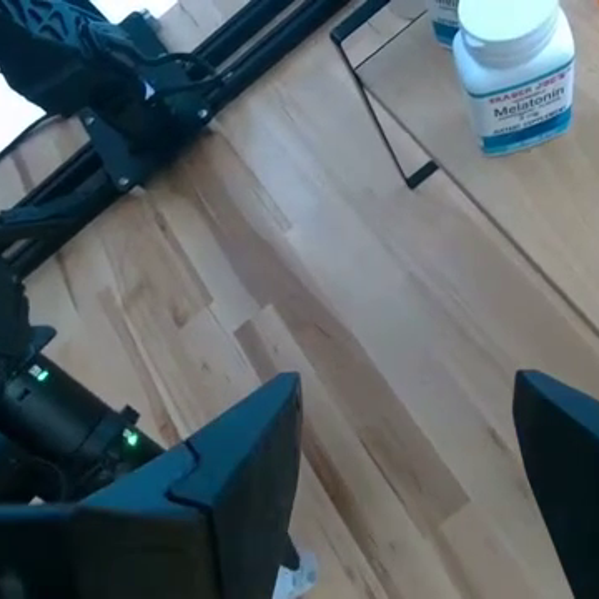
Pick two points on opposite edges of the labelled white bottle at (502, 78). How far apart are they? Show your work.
Actual size ≈ 5.1 cm
Edge pixels: (460, 78), (573, 78)
Apparent size = 573 − 460 = 113 px
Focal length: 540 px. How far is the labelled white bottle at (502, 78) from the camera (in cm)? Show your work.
Depth = focal length × actual size ÷ apparent size = 540 × 5.1 ÷ 113 = 24.4 cm
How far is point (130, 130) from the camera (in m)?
0.53
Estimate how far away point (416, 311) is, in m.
0.44
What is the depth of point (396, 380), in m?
0.43
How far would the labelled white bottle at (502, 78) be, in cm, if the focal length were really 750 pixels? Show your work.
Depth = focal length × actual size ÷ apparent size = 750 × 5.1 ÷ 113 = 33.8 cm
